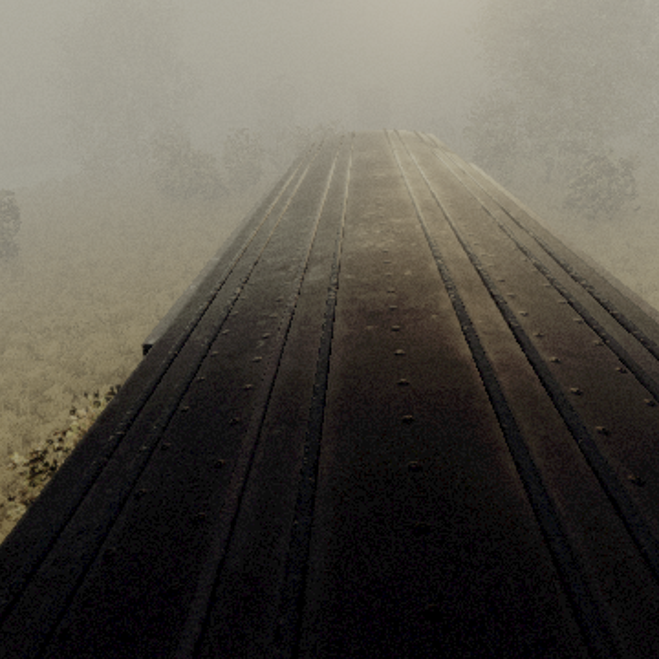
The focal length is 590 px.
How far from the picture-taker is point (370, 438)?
264 cm

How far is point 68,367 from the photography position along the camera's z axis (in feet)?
51.0

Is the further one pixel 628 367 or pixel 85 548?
pixel 628 367

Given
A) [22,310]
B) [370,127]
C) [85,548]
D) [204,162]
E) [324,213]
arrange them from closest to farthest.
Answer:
1. [85,548]
2. [324,213]
3. [22,310]
4. [204,162]
5. [370,127]

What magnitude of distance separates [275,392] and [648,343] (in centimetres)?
227

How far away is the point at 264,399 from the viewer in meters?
3.03

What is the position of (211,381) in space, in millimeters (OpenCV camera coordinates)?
(-697, 294, 3425)

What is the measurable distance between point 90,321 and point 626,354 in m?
18.0

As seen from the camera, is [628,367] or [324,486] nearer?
[324,486]

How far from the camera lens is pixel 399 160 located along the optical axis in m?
10.3

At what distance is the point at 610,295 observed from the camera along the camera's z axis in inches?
178

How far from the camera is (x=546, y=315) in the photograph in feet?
12.9

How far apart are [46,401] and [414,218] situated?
12.2 m

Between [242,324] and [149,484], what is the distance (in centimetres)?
169

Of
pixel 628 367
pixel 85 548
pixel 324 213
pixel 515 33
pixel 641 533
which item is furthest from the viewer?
pixel 515 33

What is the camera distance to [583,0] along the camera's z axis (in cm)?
2766

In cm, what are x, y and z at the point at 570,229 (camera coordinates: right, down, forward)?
(939, -400, 2342)

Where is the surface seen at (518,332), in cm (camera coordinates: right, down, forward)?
(111, 0, 358)

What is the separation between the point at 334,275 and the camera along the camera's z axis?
4.62 meters

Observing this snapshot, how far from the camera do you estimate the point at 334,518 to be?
7.26ft

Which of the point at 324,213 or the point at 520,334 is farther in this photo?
the point at 324,213
